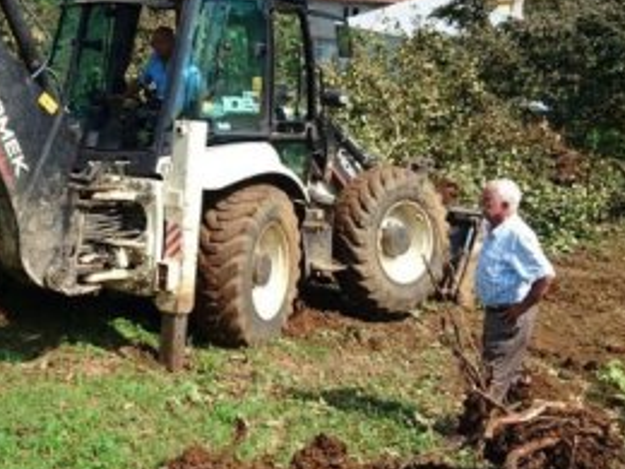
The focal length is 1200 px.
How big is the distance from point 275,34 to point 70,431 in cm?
373

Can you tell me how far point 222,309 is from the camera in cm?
826

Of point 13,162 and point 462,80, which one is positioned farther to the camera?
point 462,80

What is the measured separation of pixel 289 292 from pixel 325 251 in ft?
3.18

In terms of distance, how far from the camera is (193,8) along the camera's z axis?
816 centimetres

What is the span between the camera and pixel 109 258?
7.98m

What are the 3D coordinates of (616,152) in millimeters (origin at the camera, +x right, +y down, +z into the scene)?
(5133, -1428, 21443)

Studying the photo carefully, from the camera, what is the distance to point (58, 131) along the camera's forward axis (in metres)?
7.76

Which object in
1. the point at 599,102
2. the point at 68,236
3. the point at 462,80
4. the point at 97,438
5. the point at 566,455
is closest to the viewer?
the point at 566,455

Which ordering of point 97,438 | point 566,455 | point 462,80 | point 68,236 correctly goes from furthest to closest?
point 462,80
point 68,236
point 97,438
point 566,455

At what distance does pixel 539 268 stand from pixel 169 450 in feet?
7.49

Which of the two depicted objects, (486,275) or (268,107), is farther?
(268,107)

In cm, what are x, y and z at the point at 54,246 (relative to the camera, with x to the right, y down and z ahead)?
(-167, 8, 764)

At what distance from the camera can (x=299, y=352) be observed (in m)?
8.92

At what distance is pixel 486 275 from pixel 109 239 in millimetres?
2489

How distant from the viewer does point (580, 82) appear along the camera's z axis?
22.1 meters

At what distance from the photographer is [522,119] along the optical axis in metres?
19.9

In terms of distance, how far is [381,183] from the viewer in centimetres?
993

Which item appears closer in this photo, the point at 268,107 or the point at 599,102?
the point at 268,107

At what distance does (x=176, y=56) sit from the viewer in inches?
318

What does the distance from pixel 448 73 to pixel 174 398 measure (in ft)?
33.8

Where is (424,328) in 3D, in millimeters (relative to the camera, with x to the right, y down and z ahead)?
(899, 765, 10226)

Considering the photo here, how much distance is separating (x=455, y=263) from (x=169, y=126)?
159 inches
